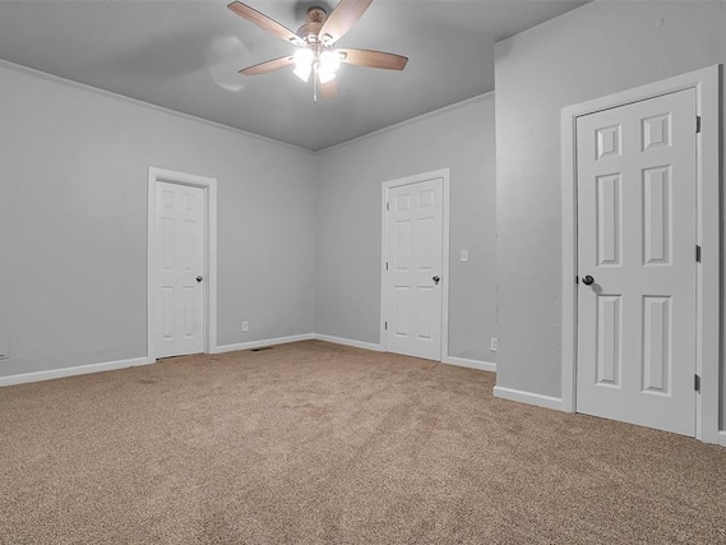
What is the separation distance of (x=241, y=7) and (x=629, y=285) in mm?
2964

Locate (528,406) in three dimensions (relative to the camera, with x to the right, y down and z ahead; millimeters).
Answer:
(1215, 986, 2998)

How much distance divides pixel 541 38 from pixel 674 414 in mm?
2696

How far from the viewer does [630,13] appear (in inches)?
104

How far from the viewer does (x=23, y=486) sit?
1.77m

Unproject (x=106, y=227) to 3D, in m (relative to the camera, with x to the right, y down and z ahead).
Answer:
(-2.64, -0.46, 4.03)

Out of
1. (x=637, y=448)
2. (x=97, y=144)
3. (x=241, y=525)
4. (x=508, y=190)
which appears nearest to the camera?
(x=241, y=525)

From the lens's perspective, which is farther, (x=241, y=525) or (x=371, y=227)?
(x=371, y=227)

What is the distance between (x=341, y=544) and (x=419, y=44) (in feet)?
11.1

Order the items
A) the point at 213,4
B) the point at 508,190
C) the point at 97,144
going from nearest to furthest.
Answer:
1. the point at 213,4
2. the point at 508,190
3. the point at 97,144

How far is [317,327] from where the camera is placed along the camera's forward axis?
237 inches

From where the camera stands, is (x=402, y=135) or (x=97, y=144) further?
(x=402, y=135)

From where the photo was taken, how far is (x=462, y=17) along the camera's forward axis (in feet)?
9.56

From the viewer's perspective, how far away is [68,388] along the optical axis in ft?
10.9

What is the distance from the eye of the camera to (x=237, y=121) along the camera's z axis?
4859 mm

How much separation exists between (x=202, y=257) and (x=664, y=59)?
4659 mm

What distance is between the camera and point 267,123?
4895 millimetres

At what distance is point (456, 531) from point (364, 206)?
433 centimetres

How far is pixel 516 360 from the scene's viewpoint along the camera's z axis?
3.13 m

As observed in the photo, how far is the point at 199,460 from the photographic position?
6.75 feet

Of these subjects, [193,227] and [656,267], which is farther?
[193,227]

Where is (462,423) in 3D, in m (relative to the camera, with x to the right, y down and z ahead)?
(0.65, 0.99, 2.66)

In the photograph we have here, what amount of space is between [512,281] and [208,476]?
8.06 feet
